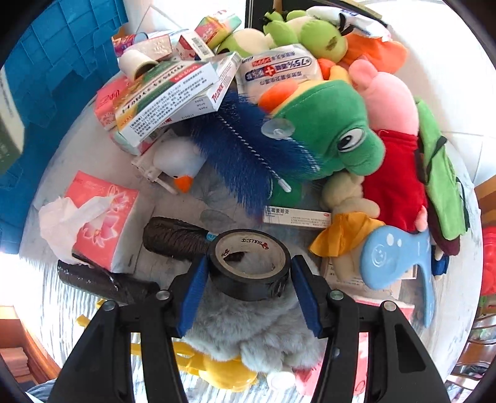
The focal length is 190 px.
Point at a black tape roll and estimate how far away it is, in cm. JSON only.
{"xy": [241, 286], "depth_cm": 10.0}
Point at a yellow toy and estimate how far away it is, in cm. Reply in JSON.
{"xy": [214, 371], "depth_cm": 12.0}
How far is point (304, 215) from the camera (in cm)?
18.3
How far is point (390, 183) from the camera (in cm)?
14.2
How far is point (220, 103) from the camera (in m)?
0.141
